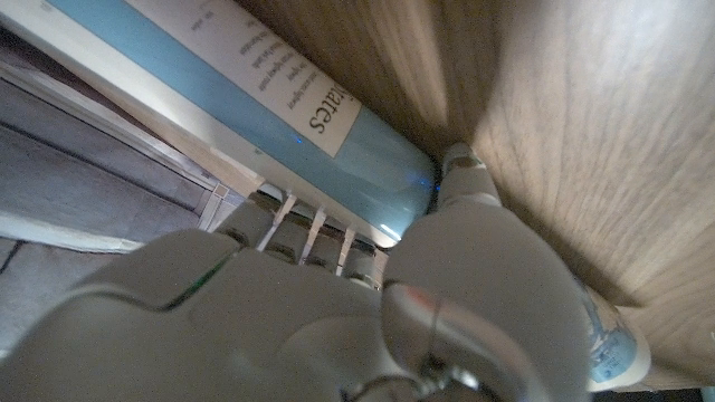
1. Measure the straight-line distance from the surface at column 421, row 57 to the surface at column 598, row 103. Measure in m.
0.066 meters
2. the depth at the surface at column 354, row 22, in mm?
104 millimeters
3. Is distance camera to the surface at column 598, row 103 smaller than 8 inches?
Yes
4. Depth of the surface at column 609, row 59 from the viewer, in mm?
78 millimeters
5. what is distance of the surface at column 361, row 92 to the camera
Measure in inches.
5.3 inches
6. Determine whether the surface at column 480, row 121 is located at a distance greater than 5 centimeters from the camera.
Yes
